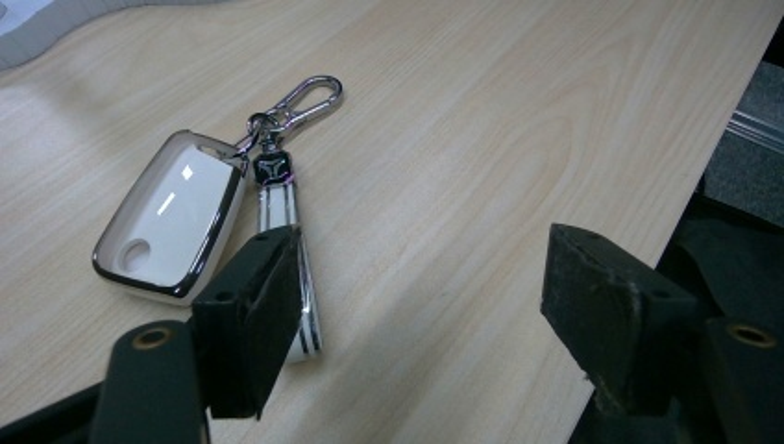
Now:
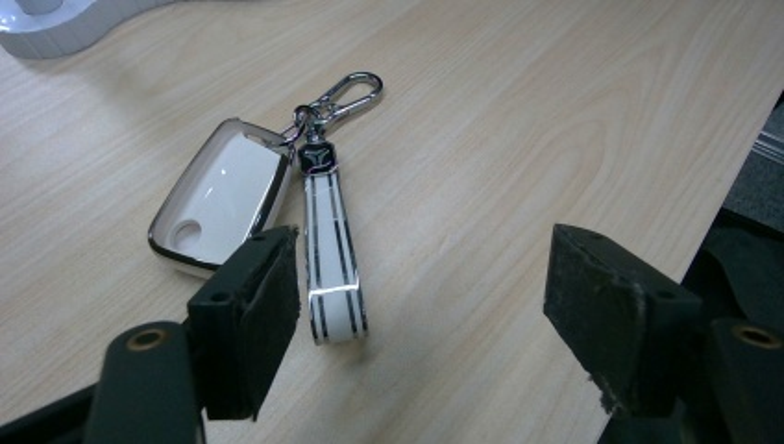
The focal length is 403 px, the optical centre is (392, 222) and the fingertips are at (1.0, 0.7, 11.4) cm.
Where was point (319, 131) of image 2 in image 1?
[275, 140]
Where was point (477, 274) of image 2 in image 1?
[440, 284]
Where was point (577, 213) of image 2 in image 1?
[543, 215]
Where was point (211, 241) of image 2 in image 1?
[162, 261]
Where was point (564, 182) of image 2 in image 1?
[530, 182]
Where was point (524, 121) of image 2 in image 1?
[488, 120]
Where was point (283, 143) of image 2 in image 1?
[236, 154]
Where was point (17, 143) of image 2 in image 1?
out of view
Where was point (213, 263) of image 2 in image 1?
[161, 285]
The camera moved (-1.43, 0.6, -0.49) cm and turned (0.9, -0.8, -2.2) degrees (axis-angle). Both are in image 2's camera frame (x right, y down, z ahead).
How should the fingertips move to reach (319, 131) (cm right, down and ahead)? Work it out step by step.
Match in image 1: (275, 140)
Lens distortion: small
Corrected for the turn = (275, 140) rotated by (-0.9, 0.8, 2.2) degrees = (285, 143)
Parallax in x = 285 - 319 = -34 px
Pixels from centre = 285 - 392 = -107 px
Depth = (focal length * move right - pixels from centre * move ahead) / parallax = (403 * (-1.43) - (-107) * (-0.49)) / (-34) = (-576.29 - 52.43) / (-34) = -628.72 / (-34) = 18.5 cm
Right of the camera = (x - centre x) * depth / focal length = (319 - 392) * 18.5 / 403 = -3.4 cm
Down from the camera = (y - centre y) * depth / focal length = (131 - 222) * 18.5 / 403 = -4.2 cm
Offset = (right, down, depth) - fingertips = (-3.4, -4.2, 18.5) - (1.0, 0.7, 11.4) = (-4.4, -4.9, 7.1) cm
Between the fingers? no
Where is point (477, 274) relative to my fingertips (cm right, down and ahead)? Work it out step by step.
Match in image 1: (440, 284)
Lens distortion: small
Corrected for the turn = (440, 284) rotated by (-0.9, 0.8, 2.2) degrees = (443, 293)
Parallax in x = 443 - 477 = -34 px
Pixels from centre = 443 - 392 = 51 px
Depth = (focal length * move right - pixels from centre * move ahead) / parallax = (403 * (-1.43) - 51 * (-0.49)) / (-34) = (-576.29 - (-24.99)) / (-34) = -551.3 / (-34) = 16.2 cm
Right of the camera = (x - centre x) * depth / focal length = (477 - 392) * 16.2 / 403 = 3.4 cm
Down from the camera = (y - centre y) * depth / focal length = (274 - 222) * 16.2 / 403 = 2.1 cm
Offset = (right, down, depth) - fingertips = (3.4, 2.1, 16.2) - (1.0, 0.7, 11.4) = (2.4, 1.4, 4.8) cm
Between the fingers? no
